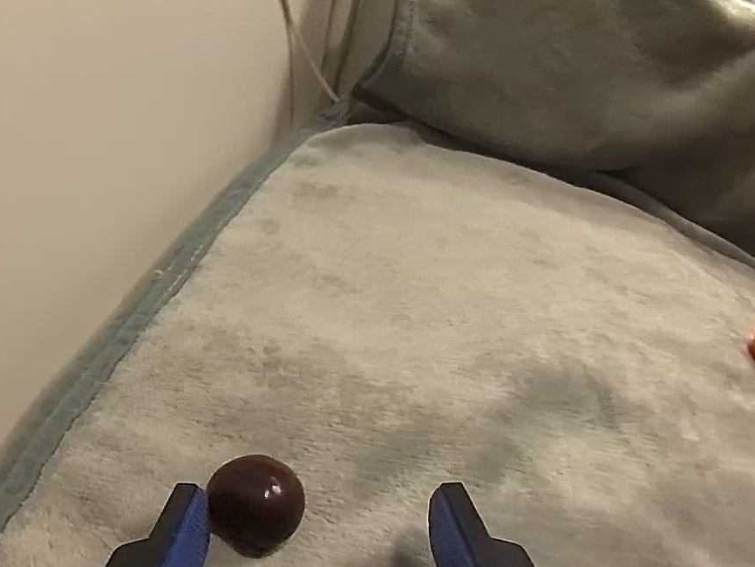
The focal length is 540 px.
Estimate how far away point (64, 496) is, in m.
0.116
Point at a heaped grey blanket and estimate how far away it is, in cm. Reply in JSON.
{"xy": [565, 43], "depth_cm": 28.2}
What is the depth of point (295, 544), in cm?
11.8
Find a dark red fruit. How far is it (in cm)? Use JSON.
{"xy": [255, 492], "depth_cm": 11.3}
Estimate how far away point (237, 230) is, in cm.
21.7
